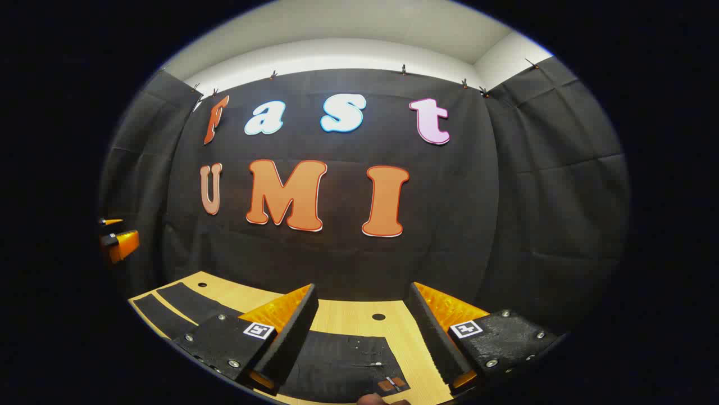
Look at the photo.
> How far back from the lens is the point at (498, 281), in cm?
58.6 centimetres from the camera.
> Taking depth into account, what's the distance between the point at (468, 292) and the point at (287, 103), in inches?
That's roughly 54.2 inches.
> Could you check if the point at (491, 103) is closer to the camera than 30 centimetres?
no
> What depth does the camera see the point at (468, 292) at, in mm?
I'd say 711 millimetres.
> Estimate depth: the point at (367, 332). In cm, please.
I'd say 49.3 centimetres.
